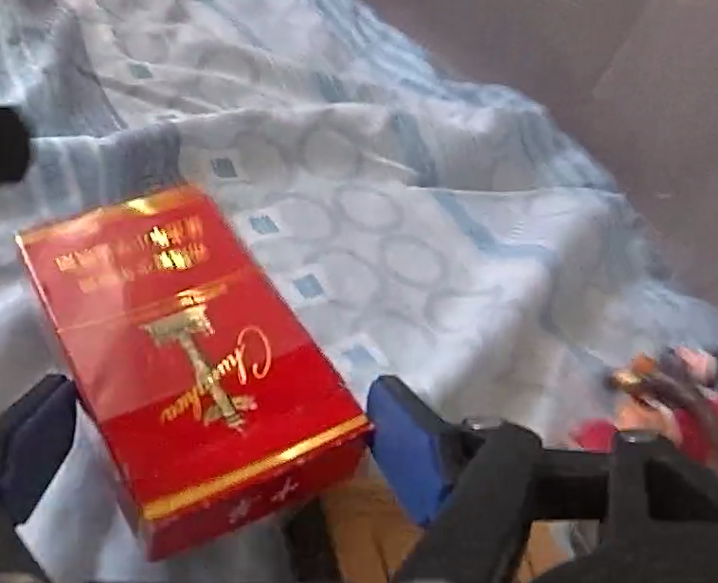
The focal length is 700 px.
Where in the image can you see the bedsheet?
(235, 105)

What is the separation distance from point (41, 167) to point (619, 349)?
258mm

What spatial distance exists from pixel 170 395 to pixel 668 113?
362 millimetres

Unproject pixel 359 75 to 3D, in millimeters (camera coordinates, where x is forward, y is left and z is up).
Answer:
(402, -3, 126)

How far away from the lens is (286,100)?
35.0cm

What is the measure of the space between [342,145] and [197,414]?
0.227 meters

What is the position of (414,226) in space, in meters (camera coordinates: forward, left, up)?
(0.314, -0.025, 0.028)

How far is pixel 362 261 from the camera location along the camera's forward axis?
0.284 meters

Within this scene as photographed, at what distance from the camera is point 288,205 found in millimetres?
291

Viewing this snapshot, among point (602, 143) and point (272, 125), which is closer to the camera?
point (272, 125)

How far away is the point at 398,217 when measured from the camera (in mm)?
316

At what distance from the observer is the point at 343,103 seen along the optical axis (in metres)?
0.345

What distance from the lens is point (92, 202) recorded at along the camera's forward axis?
0.798ft

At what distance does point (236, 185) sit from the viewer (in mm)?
287

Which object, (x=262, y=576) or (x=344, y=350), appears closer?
(x=262, y=576)

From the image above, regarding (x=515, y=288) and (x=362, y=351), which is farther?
(x=515, y=288)

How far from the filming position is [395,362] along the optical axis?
0.234 metres

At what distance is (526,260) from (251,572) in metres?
0.183
